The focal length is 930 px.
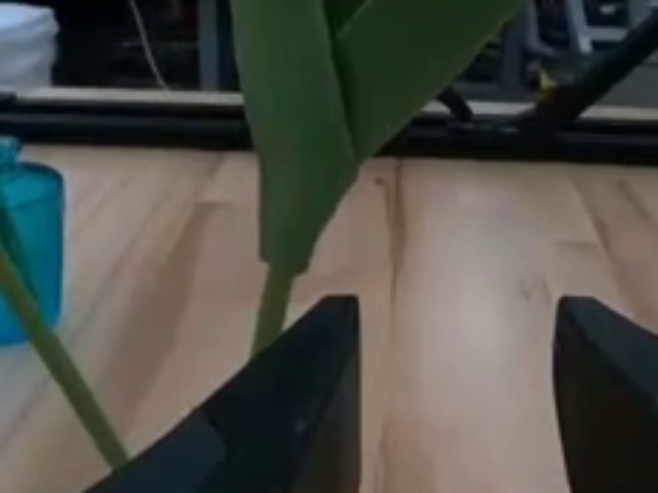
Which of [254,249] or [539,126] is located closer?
[254,249]

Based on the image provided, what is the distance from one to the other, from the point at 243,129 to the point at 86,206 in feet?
0.540

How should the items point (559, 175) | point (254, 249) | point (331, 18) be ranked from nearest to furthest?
point (331, 18), point (254, 249), point (559, 175)

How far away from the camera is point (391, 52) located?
0.369 ft

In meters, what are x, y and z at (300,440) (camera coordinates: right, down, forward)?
(-0.002, 0.014, 0.071)

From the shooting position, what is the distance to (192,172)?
72.5 cm

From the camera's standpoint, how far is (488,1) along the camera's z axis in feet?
0.346

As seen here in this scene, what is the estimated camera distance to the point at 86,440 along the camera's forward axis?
1.348ft

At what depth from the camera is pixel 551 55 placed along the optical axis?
10.140ft

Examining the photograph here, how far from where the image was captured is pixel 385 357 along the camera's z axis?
473 mm

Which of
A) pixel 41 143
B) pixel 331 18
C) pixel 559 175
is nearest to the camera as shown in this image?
pixel 331 18

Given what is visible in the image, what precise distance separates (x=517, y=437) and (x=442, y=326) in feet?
0.342

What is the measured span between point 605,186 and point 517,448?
35.6 centimetres

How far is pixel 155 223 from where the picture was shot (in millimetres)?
633

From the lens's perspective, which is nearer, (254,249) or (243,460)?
(243,460)

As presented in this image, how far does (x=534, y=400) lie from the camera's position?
437 mm

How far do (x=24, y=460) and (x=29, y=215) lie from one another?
12.8cm

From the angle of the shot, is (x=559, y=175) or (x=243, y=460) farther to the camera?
(x=559, y=175)

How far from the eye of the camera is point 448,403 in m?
0.437

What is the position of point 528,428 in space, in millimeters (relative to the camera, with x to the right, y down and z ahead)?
(90, 82, 417)

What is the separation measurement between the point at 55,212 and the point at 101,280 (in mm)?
77

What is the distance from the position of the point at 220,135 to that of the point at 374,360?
1.176 ft

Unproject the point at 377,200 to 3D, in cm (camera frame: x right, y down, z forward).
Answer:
(3.6, -3.4, 67.6)
